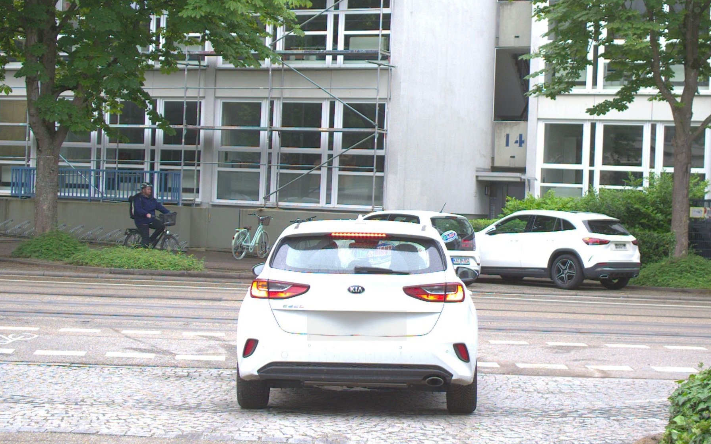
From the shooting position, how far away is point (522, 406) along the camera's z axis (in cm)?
1137

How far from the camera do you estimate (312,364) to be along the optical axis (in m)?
9.60

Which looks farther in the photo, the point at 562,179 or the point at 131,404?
the point at 562,179

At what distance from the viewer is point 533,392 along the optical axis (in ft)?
40.9

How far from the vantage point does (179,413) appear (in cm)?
1006

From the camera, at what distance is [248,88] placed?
37.3 meters

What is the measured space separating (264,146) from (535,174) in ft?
29.0

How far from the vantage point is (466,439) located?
29.9ft

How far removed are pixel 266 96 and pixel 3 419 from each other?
1117 inches

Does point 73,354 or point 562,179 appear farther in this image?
point 562,179

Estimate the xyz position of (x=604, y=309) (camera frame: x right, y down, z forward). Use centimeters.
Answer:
(399, 138, 2180)

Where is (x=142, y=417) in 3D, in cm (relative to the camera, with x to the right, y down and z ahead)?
(-149, 136, 949)

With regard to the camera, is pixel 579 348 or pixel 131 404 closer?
pixel 131 404

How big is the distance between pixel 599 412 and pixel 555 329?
6663 mm

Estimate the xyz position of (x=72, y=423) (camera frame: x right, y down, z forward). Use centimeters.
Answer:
(-191, 135, 917)

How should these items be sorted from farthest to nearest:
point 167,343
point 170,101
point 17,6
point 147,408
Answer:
1. point 170,101
2. point 17,6
3. point 167,343
4. point 147,408

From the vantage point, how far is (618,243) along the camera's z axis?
2705cm

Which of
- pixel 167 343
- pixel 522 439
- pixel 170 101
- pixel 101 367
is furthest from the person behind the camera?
pixel 170 101

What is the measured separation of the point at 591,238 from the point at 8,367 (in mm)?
16368

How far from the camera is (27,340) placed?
14.7m

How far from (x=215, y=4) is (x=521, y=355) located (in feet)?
44.5

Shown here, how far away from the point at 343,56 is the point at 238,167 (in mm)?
4309

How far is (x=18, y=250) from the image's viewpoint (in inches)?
1242
